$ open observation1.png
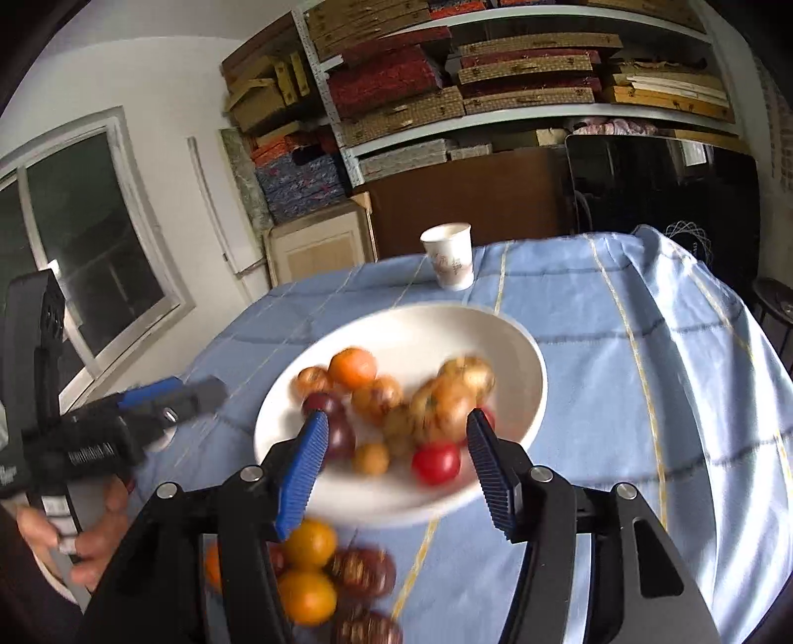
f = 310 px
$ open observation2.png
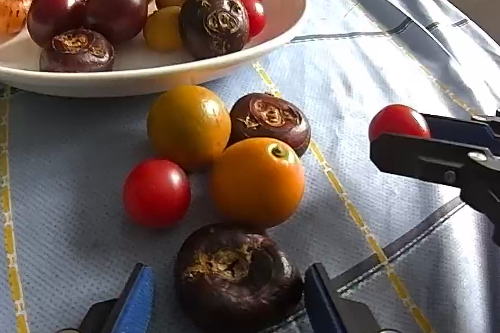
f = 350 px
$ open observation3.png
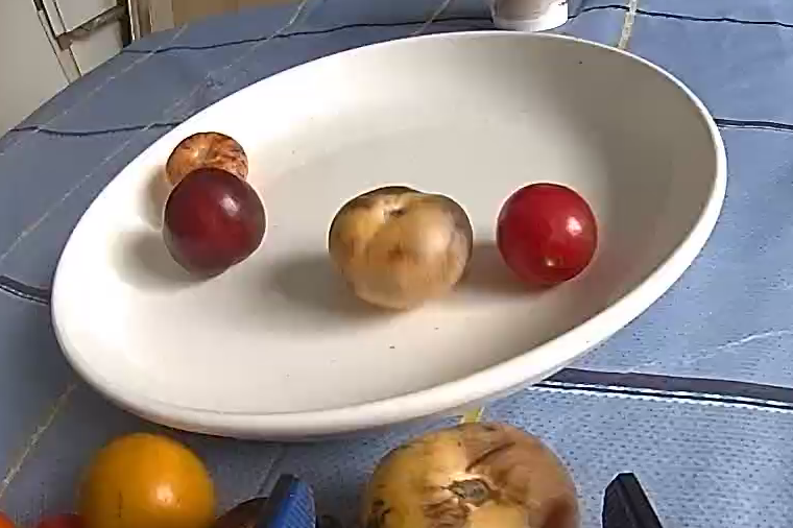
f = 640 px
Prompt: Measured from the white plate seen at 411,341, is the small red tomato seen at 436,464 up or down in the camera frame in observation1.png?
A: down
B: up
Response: A

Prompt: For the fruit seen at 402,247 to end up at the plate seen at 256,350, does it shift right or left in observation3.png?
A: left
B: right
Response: A

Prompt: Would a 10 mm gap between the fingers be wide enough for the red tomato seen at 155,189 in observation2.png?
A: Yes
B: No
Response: B

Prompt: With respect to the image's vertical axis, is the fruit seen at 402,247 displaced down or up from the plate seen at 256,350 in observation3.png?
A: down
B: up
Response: B

